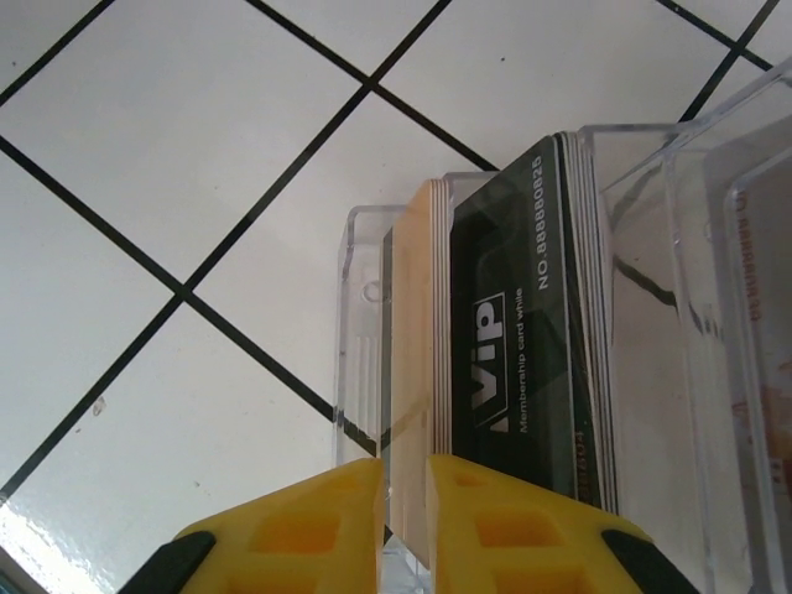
To line the gripper up with the tan card near [413, 371], it needs to move 0.2 cm to the right.
To line the gripper up with the dark card near [507, 334], it needs to move 2.0 cm to the right.
Depth-wise, along the approach, the dark card near [507, 334] lies in front of the fingers by 1.5 cm.
